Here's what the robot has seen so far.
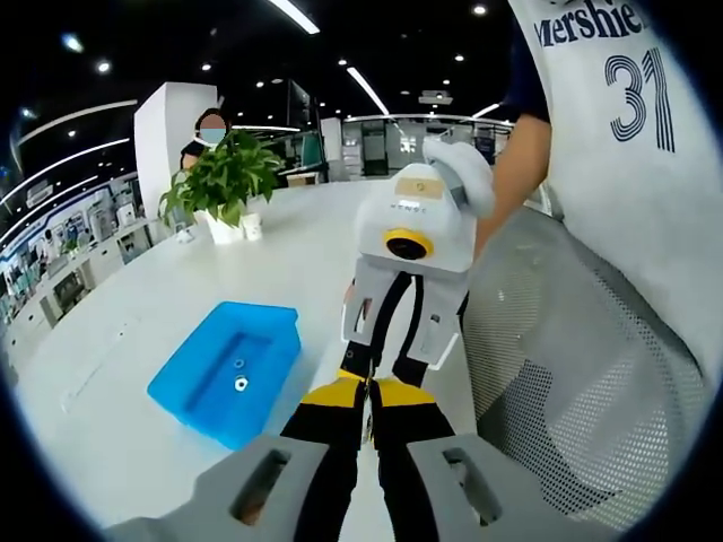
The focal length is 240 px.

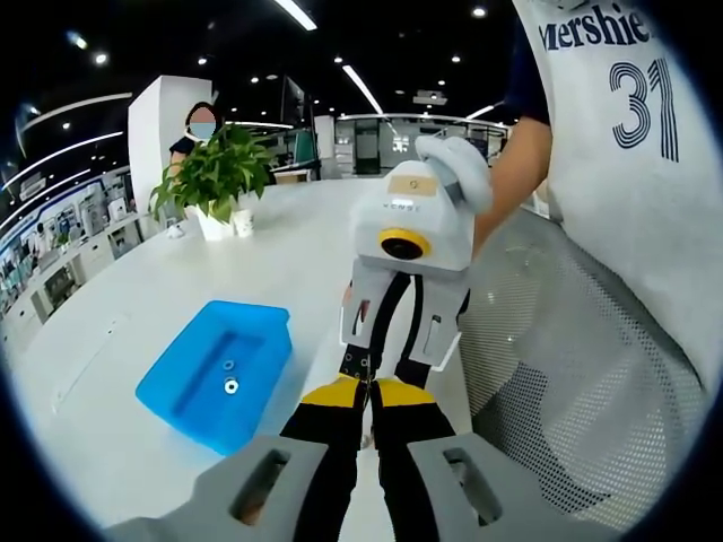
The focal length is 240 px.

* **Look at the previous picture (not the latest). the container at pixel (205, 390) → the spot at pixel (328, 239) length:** 464 millimeters
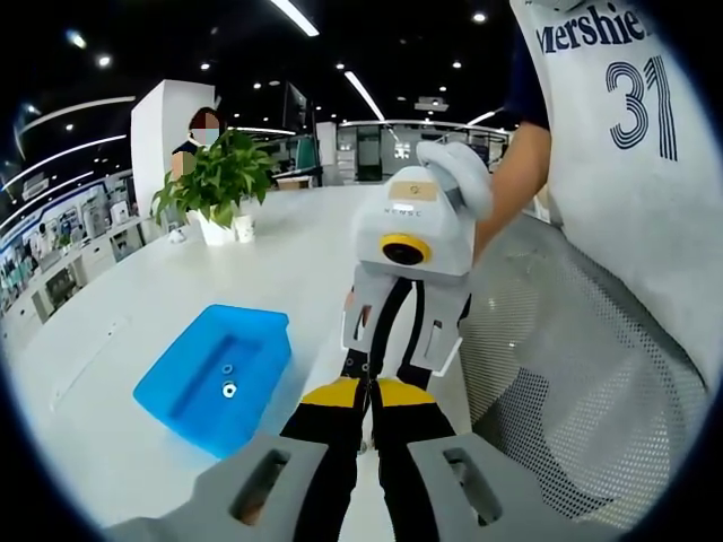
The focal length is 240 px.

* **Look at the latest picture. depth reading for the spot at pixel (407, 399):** 89 millimeters
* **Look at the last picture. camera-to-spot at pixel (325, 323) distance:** 316 millimeters
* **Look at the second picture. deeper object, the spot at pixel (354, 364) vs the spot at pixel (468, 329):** the spot at pixel (468, 329)
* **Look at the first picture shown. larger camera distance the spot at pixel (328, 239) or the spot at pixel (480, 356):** the spot at pixel (328, 239)
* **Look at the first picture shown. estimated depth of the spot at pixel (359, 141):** 4912 millimeters
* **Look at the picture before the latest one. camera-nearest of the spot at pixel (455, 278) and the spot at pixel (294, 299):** the spot at pixel (455, 278)
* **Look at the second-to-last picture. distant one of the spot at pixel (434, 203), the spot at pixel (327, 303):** the spot at pixel (327, 303)
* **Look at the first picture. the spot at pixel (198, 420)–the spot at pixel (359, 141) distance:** 5710 millimeters
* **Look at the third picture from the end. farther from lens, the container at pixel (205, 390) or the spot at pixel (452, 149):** the container at pixel (205, 390)
